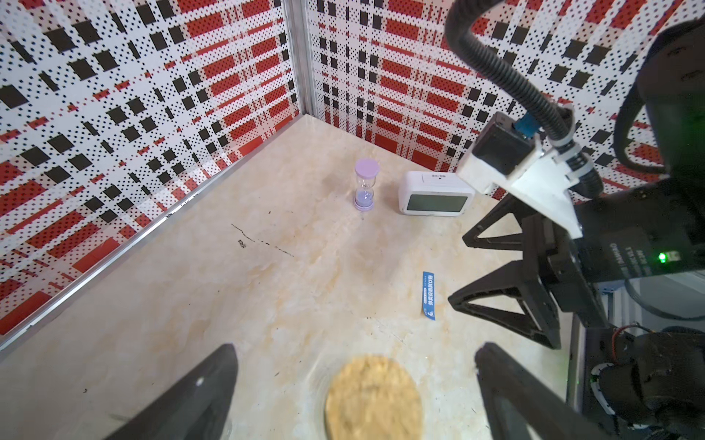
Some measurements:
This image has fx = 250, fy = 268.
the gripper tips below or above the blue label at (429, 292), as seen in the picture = Below.
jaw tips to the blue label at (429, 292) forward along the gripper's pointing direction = 26.4 cm.
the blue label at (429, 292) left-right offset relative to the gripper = Right by 12.7 cm.
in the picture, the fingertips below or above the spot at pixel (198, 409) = Above.
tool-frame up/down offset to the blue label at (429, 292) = Down by 21.3 cm.
